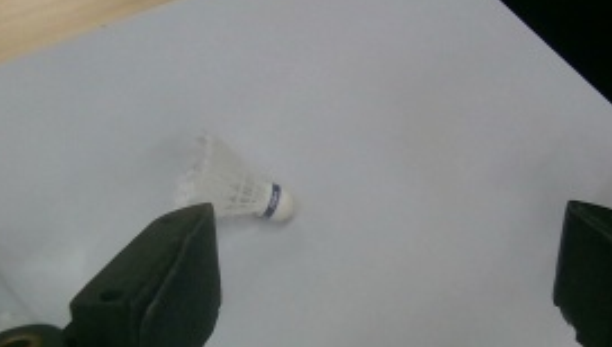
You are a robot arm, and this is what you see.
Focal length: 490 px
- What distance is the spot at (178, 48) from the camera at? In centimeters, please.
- about 41.4 centimeters
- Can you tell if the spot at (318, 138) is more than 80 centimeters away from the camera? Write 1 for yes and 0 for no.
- 0
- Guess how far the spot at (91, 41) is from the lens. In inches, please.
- about 15.5 inches
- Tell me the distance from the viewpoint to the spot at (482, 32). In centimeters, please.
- about 52.9 centimeters
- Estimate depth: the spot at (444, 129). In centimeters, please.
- about 44.8 centimeters
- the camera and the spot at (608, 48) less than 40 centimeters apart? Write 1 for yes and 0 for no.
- 0
